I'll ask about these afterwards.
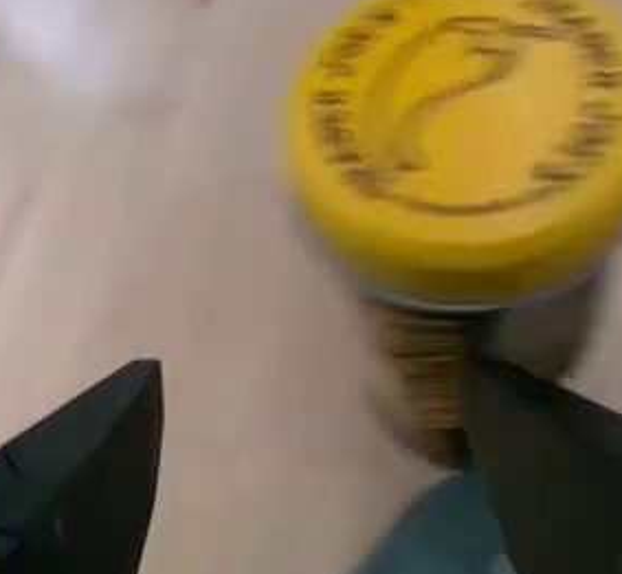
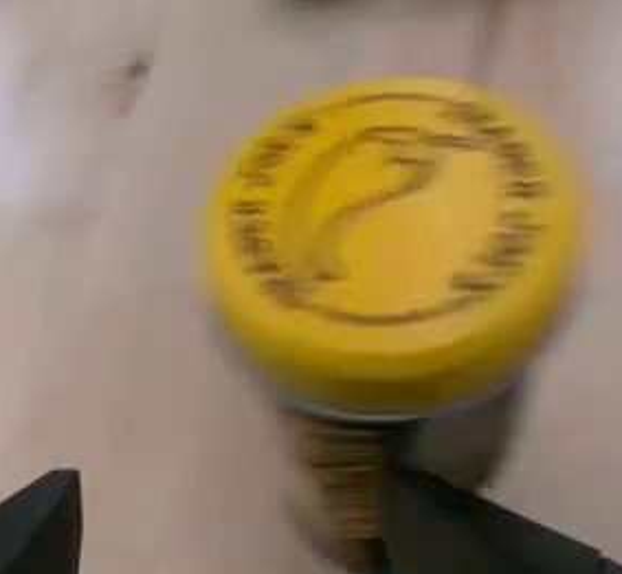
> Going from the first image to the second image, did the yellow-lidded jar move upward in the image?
no
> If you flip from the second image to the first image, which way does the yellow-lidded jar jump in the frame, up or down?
up
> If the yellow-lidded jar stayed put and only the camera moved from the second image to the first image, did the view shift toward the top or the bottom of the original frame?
the bottom
